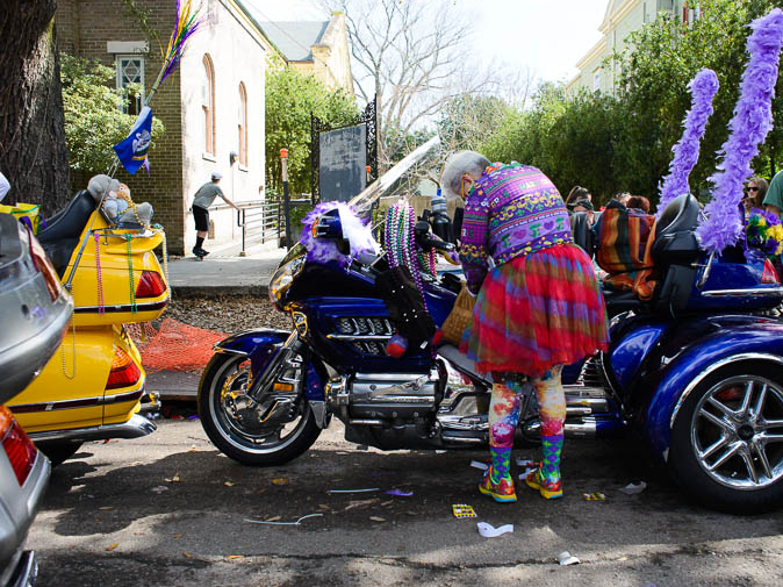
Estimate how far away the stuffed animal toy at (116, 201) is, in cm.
387.1
